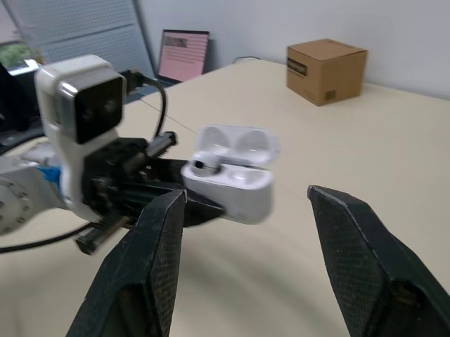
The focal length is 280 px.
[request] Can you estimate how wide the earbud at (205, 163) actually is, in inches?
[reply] 0.7
